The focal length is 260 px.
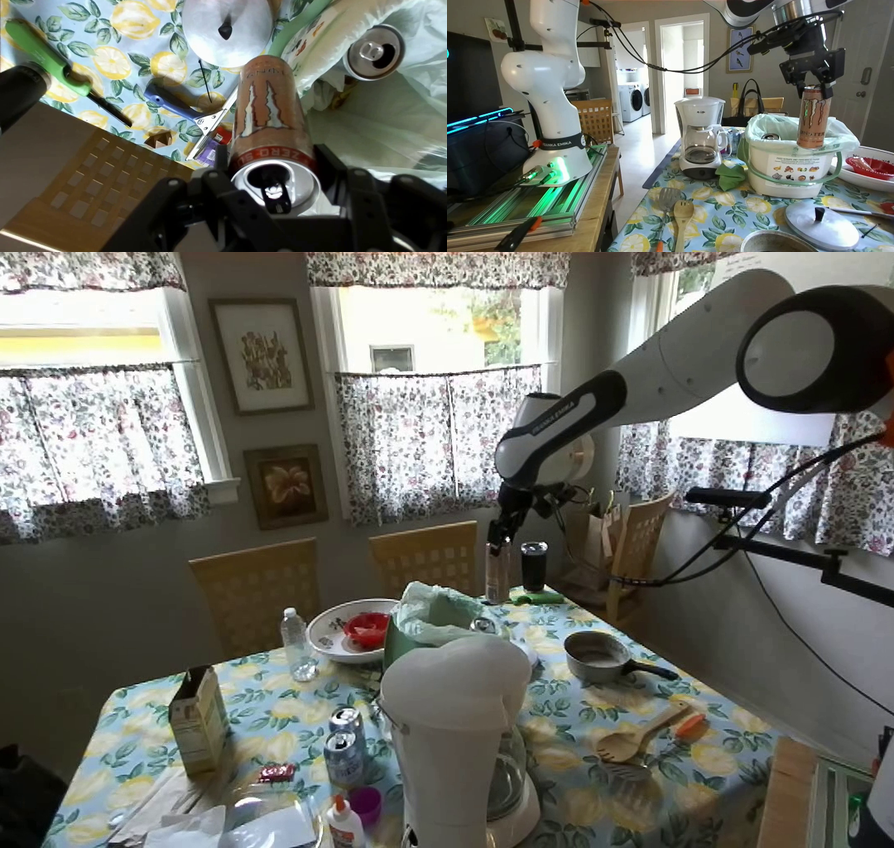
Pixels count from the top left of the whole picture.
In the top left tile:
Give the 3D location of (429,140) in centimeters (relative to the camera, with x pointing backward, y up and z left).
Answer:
(-29.7, -1.4, -23.6)

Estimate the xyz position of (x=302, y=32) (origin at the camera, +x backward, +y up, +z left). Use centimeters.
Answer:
(-37.0, 13.7, -11.1)

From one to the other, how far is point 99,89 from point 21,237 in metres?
0.396

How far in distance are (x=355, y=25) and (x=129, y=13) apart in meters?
0.375

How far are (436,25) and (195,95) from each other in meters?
0.405

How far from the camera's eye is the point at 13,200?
968 mm

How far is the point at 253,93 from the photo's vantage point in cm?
18.8

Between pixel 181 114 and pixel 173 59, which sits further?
pixel 181 114

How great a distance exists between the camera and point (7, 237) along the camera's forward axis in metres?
0.615

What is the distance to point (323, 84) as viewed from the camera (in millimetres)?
450

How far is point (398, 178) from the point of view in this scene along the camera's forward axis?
0.118 m

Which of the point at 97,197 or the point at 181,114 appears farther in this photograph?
the point at 97,197

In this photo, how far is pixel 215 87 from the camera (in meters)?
0.534

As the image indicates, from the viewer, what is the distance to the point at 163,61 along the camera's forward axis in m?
0.504

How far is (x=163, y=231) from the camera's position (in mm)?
93

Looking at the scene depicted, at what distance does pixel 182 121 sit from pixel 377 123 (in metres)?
0.395

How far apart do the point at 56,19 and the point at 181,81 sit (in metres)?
0.248

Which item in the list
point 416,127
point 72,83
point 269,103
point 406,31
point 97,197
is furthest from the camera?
point 97,197

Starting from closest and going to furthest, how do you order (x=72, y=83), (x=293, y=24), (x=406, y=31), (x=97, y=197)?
(x=406, y=31) < (x=293, y=24) < (x=72, y=83) < (x=97, y=197)

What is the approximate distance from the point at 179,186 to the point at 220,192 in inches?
0.75

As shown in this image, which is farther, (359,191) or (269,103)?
(269,103)

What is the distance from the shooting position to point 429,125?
11.95 inches

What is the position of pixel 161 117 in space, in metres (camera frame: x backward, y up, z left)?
(-0.598, 0.023, 0.151)
